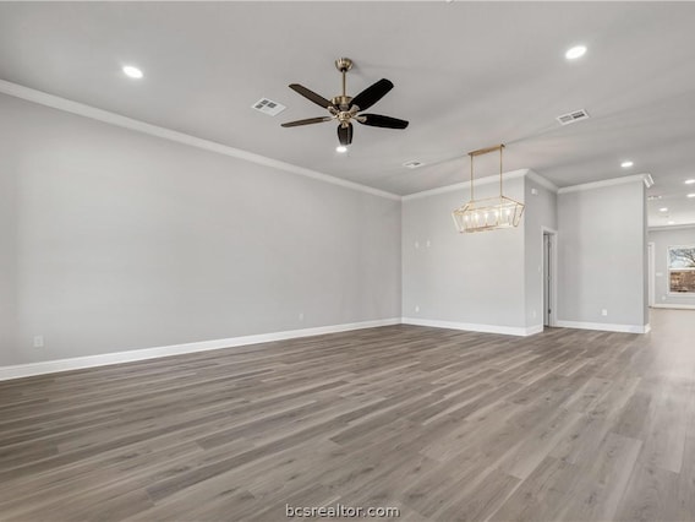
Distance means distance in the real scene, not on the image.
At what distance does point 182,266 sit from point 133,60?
259cm

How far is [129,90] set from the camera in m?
3.88

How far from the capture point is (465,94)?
3.97 meters

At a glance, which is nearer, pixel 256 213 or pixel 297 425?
pixel 297 425

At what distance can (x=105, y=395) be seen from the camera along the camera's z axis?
10.7ft

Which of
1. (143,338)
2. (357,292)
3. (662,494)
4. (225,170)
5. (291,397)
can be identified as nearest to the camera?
(662,494)

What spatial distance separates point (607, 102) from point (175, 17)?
446cm

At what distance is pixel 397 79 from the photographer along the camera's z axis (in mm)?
3619

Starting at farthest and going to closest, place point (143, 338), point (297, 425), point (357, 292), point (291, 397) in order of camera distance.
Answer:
point (357, 292), point (143, 338), point (291, 397), point (297, 425)

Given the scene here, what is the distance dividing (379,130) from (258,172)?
7.35 ft

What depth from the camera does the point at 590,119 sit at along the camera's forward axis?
4.54 metres

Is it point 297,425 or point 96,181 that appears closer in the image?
point 297,425

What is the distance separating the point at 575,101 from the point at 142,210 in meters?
5.40

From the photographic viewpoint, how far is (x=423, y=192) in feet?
27.2

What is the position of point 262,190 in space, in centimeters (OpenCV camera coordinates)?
(-143, -118, 603)

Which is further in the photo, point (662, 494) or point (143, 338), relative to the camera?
point (143, 338)

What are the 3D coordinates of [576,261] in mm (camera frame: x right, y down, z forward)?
(4896, 15, 7758)

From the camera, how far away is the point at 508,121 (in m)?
4.64

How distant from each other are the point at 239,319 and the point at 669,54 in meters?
5.82

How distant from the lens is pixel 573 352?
530cm

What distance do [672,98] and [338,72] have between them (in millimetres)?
3674

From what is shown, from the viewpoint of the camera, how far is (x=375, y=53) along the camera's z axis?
3.19 m

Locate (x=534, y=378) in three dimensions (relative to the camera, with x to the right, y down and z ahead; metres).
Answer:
(2.02, 1.27, 3.93)
